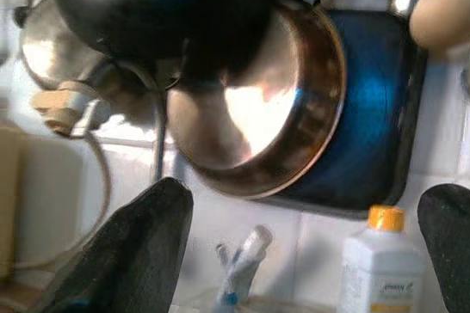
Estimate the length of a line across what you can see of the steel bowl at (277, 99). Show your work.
True size ≈ 23.8 cm
Edge pixels: (194, 166), (342, 48)
Size in the image = √((342 - 194)² + (166 - 48)²) = 189 px
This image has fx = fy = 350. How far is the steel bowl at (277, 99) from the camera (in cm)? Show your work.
Depth = focal length × true size / size in the image = 350 × 23.8 / 189 = 44.1 cm
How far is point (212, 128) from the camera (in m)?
0.44
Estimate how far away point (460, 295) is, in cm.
8.1
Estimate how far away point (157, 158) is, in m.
0.52
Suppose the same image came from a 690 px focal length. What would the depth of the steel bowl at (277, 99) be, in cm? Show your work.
Depth = focal length × true size / size in the image = 690 × 23.8 / 189 = 86.9 cm
